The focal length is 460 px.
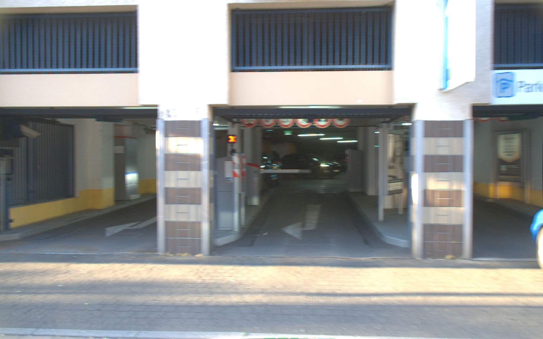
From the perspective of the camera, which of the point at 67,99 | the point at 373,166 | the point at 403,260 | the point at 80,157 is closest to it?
the point at 403,260

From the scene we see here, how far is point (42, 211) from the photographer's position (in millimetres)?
9982

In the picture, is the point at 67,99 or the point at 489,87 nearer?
the point at 489,87

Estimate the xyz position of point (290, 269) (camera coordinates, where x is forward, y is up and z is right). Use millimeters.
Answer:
(7020, -1502, 216)

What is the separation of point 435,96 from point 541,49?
6.22 feet

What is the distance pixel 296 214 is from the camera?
1149 cm

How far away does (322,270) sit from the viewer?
6.28m

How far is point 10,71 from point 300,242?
563 cm

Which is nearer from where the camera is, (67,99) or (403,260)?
(403,260)

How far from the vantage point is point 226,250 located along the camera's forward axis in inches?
298

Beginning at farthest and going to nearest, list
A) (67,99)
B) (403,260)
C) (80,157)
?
(80,157)
(67,99)
(403,260)

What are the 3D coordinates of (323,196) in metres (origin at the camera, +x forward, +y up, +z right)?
(15.38, -0.96, 1.61)

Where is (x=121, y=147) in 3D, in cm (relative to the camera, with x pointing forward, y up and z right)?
(1416, 58, -479)

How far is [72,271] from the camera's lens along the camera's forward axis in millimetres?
6318

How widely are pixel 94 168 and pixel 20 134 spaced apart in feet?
10.7

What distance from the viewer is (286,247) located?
7.79 metres

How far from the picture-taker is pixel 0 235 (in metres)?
8.36

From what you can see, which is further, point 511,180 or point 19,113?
point 511,180

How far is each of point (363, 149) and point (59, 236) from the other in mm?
10414

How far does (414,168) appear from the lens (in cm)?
714

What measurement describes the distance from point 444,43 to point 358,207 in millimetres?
6495

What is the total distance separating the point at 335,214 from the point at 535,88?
5640 millimetres

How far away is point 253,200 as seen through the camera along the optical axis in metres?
12.4
